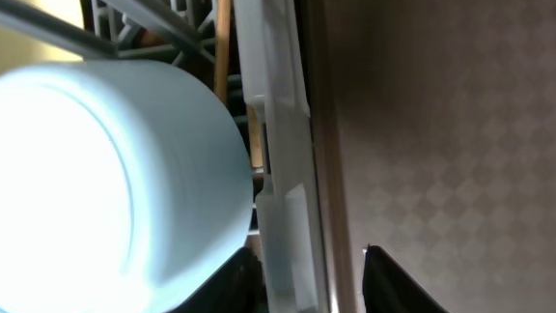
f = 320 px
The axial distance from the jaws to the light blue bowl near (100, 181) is 1.3 cm.
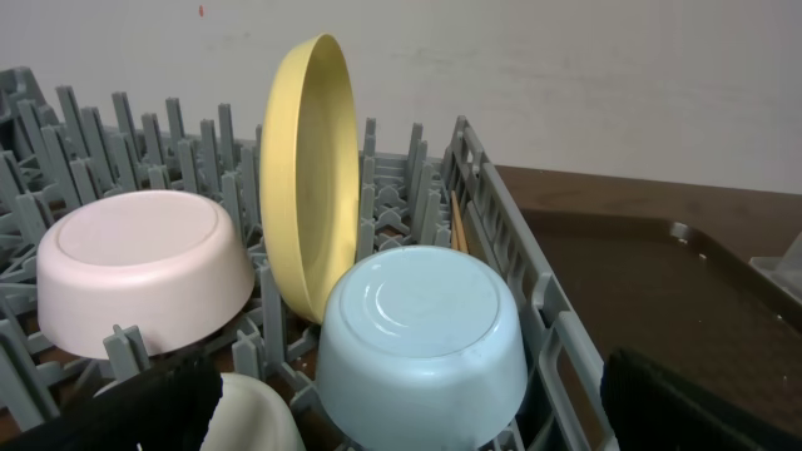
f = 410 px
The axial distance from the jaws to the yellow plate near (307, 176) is 20.8 cm.
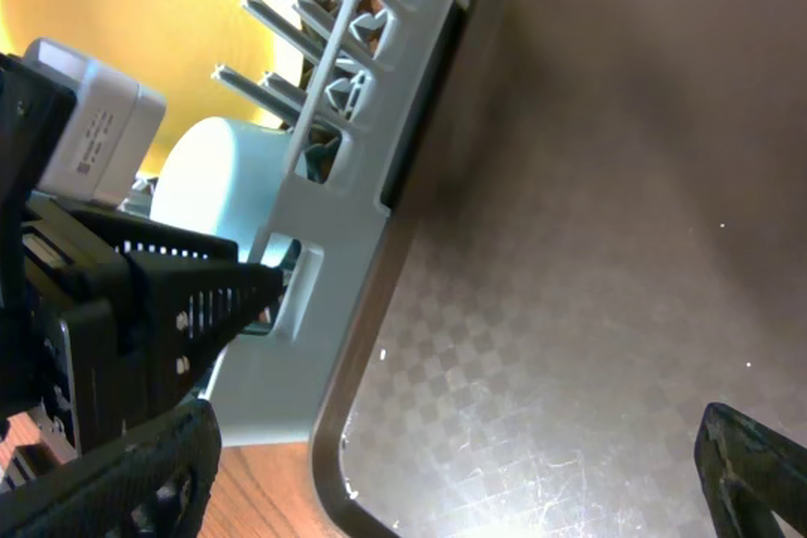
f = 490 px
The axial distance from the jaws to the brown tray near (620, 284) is 16.0 cm.
